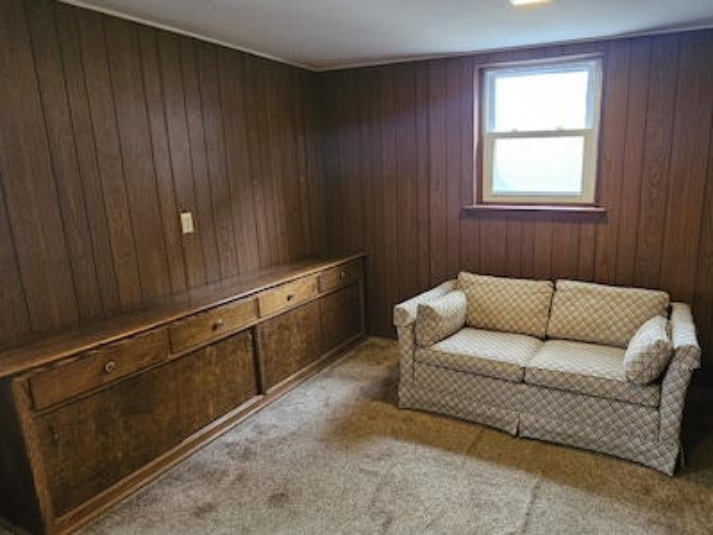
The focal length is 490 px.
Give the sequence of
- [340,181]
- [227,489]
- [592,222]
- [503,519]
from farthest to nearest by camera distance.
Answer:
1. [340,181]
2. [592,222]
3. [227,489]
4. [503,519]

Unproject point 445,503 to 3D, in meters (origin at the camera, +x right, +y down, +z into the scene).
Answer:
(0.39, 1.00, 2.05)

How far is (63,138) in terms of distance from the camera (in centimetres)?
236

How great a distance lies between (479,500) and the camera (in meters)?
2.05

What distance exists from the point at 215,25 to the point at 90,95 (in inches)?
28.1

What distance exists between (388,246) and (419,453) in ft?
5.77

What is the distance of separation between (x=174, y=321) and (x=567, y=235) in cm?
236

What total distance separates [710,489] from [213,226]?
290 centimetres

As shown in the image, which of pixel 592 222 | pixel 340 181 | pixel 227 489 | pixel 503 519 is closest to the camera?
pixel 503 519

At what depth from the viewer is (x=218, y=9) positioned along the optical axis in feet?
7.89

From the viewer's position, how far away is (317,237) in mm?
3957

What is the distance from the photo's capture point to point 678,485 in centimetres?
200

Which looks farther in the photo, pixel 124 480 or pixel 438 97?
pixel 438 97

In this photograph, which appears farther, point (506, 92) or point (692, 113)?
point (506, 92)

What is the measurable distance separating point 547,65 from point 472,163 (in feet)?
2.53

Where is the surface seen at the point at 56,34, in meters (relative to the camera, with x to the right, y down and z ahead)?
(-1.27, -1.00, 2.30)

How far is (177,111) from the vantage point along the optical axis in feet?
9.27

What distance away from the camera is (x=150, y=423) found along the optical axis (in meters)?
2.42

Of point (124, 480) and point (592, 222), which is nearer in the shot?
point (124, 480)

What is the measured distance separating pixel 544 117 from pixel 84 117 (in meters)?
2.56

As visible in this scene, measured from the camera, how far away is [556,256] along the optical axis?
3135 millimetres

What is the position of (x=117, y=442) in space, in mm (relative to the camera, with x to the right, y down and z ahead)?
(-1017, 758, 2280)

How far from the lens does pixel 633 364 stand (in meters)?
2.10
